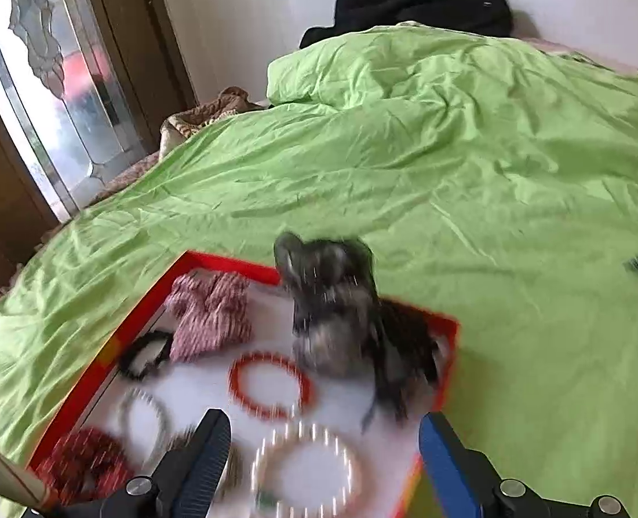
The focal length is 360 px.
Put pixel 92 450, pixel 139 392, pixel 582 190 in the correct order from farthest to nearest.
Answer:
pixel 582 190
pixel 139 392
pixel 92 450

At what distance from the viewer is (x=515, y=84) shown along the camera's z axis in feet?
1.29

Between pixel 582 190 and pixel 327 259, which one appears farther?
pixel 582 190

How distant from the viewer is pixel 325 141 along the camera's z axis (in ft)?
1.56

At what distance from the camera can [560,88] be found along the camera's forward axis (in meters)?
0.36

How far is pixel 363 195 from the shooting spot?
0.42 meters

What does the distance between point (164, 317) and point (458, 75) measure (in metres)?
0.48

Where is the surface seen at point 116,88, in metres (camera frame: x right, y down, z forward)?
(-0.599, -0.543, 0.859)

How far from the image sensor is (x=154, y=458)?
0.20 metres

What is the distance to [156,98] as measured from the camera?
0.99 metres

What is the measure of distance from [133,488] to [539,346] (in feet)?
0.92

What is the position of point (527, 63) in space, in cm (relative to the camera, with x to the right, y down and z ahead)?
(28.6, -29.5, 38.6)

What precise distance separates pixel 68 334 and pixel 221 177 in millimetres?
303

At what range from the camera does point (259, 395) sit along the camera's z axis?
0.779 ft

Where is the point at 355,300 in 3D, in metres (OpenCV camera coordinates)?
(0.021, 0.023, 0.199)

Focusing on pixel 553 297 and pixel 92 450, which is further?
pixel 553 297

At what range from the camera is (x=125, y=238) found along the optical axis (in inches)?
15.88

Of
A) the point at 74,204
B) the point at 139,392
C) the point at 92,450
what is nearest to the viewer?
the point at 92,450

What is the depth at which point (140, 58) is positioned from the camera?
2.898 ft

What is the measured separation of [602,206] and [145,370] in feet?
1.72

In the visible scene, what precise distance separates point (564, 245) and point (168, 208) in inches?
19.63

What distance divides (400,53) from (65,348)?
23.99 inches

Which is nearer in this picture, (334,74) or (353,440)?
(353,440)
